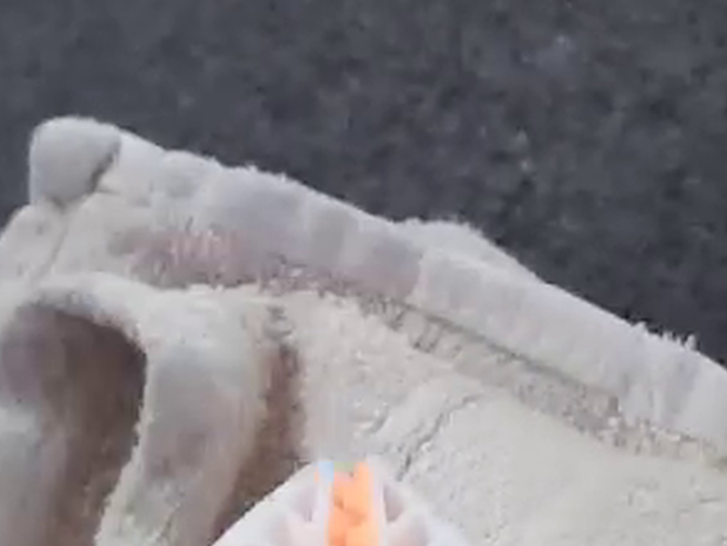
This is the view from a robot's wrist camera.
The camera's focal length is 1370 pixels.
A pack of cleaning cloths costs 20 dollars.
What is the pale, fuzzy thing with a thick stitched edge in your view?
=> It looks like a towel or a similar piece of thick cloth.
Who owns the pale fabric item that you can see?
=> I can't tell who owns it from the photo.
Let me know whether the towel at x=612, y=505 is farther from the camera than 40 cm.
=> no
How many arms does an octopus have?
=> Eight arms
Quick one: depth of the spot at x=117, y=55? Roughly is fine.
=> Around 29 cm.
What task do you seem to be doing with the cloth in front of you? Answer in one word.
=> Folding
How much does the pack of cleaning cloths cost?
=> The pack of cleaning cloths costs 20 dollars.
